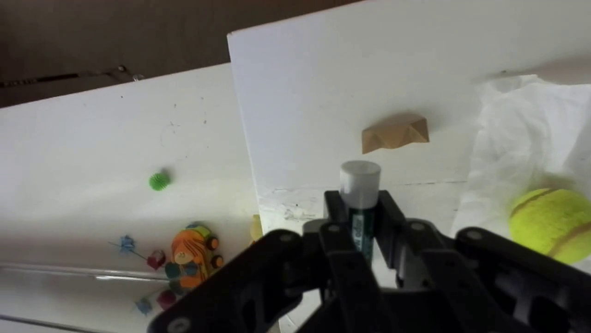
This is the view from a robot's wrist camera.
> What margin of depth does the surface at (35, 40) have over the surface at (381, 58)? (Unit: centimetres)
Around 155.5 centimeters
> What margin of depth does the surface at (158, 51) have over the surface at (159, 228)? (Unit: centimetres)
Around 88.2 centimeters
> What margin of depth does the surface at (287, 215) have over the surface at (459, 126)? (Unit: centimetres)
Around 8.6 centimeters
